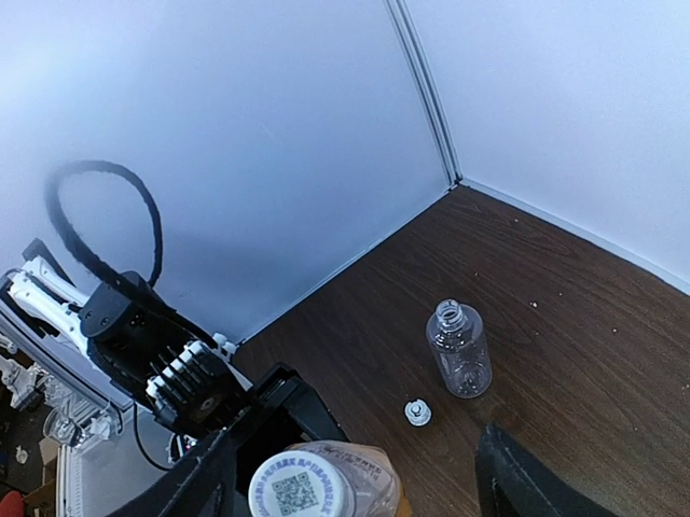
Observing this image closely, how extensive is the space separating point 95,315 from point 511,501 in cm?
25.3

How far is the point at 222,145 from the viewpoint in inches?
23.77

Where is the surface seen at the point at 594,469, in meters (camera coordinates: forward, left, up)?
(0.320, -0.294, -0.256)

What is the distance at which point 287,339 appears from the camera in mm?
693

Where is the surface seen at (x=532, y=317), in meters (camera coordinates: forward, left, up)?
(0.515, -0.281, -0.094)

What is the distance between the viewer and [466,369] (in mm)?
420

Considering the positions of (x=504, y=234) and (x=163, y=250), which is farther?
(x=504, y=234)

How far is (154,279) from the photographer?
24.76 inches

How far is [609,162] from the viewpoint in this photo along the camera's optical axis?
0.461 metres

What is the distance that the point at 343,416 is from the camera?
1.721 feet

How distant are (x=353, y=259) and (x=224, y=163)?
13.61 inches

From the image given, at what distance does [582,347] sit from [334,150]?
0.571m

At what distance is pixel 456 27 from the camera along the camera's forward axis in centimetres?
56.2

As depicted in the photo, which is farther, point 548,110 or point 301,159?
point 301,159

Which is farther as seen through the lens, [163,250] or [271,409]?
[163,250]

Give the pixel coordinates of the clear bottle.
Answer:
(458, 353)

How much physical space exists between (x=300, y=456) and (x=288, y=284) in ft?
2.292

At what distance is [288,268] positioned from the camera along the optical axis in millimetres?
771
